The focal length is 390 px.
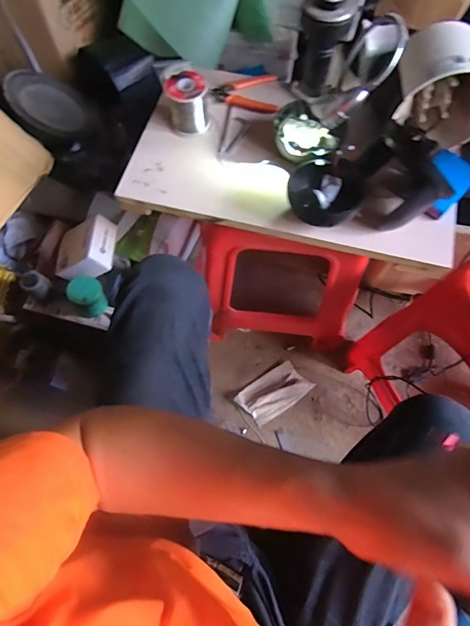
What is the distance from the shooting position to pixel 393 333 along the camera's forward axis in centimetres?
75.7

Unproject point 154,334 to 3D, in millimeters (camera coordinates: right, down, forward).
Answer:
(-100, 27, 479)

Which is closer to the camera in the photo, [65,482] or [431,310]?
[65,482]

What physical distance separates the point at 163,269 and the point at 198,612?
354 mm

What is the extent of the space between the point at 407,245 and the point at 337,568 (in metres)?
0.41

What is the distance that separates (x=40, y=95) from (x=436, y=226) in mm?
916

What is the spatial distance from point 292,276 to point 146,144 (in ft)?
1.71

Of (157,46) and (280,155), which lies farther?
(157,46)

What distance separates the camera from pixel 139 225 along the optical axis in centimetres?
84.5

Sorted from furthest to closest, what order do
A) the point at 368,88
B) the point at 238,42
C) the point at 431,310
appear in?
the point at 238,42, the point at 431,310, the point at 368,88

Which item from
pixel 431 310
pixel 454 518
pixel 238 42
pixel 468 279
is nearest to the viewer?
pixel 454 518

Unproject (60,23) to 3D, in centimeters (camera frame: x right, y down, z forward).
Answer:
(-40.3, -66.8, 89.4)

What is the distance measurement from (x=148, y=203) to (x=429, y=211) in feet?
1.35

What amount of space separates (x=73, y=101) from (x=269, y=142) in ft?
2.10

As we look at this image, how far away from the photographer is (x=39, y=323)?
0.83 metres

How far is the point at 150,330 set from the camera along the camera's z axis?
0.48 m

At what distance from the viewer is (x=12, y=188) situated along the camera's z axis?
27.96 inches

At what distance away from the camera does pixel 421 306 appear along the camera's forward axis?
673mm

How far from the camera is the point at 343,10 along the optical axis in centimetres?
39.9

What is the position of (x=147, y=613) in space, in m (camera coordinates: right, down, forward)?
(-0.069, 0.238, 0.306)

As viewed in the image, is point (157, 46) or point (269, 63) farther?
point (269, 63)

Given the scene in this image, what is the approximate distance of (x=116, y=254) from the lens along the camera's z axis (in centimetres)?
80.9

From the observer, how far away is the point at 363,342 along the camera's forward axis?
2.905ft
